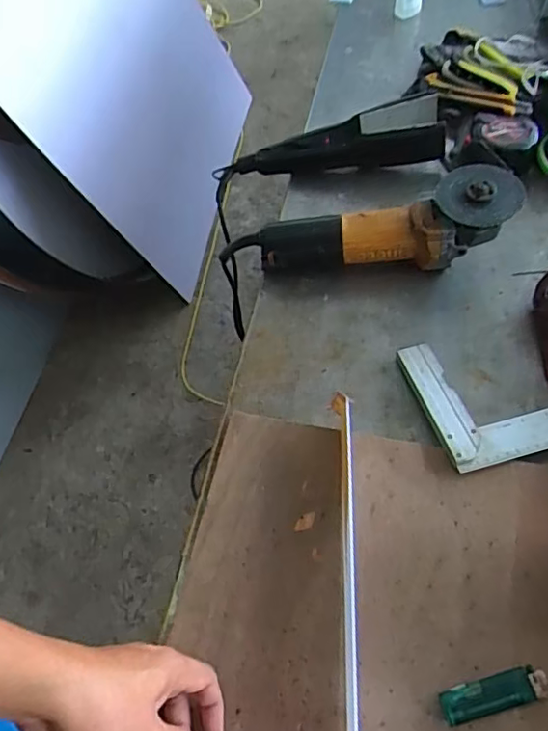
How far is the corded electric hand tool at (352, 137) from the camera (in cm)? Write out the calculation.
Edges: (232, 165), (444, 126)
Physical size across the view ≈ 28.1 cm
Size in pixels = √((444 - 232)² + (165 - 126)²) = 216 px
Focal length ≈ 580 px
Distance from the camera = focal length · physical size / size in pixels = 580 · 28.1 / 216 = 75.5 cm
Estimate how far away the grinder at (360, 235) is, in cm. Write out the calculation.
Edges: (220, 264), (516, 177)
Physical size across the view ≈ 35.7 cm
Size in pixels = √((516 - 220)² + (264 - 177)²) = 309 px
Distance from the camera = focal length · physical size / size in pixels = 580 · 35.7 / 309 = 67.0 cm
